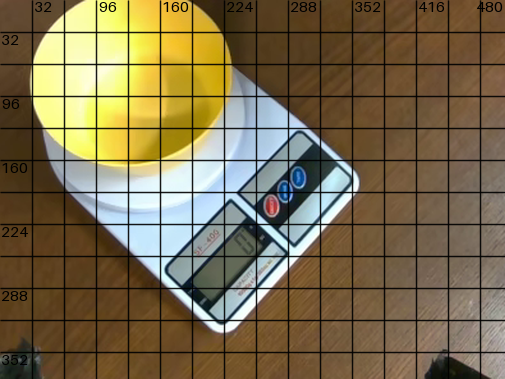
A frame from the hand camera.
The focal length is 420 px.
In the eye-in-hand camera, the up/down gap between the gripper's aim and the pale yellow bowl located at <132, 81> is 0.037 m up.
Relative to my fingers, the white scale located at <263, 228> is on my right.
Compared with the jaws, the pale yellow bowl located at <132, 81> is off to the left.
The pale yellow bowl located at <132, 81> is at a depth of 0.293 m.
